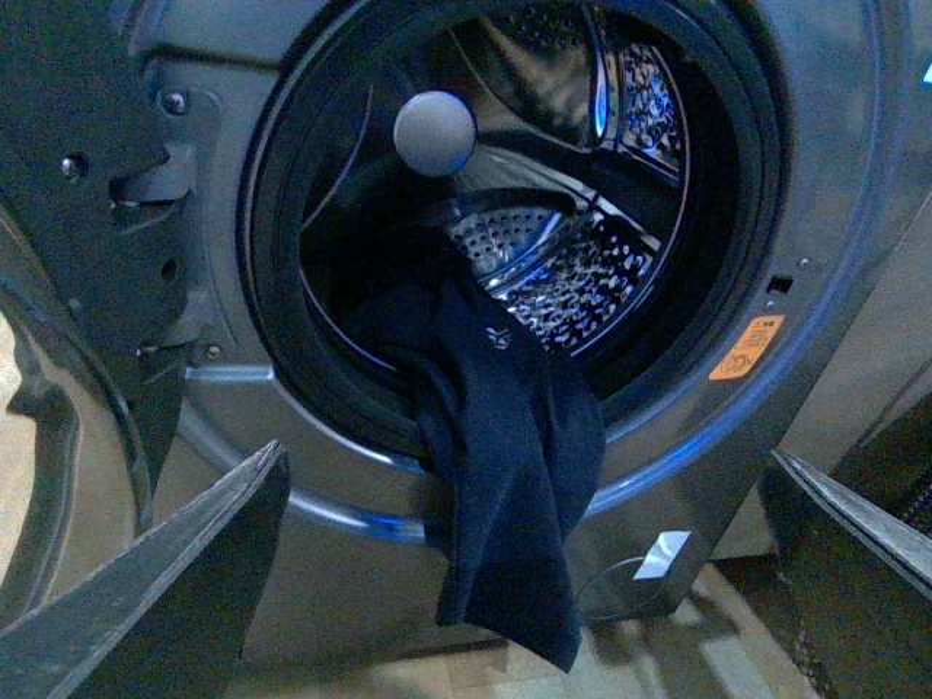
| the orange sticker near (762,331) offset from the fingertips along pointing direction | 32.5 centimeters |
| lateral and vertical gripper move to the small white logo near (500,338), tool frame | right: 2.2 centimeters / down: 18.4 centimeters |
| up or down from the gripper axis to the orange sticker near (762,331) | down |
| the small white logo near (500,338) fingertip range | 43.2 centimeters |
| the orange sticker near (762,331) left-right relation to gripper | right |
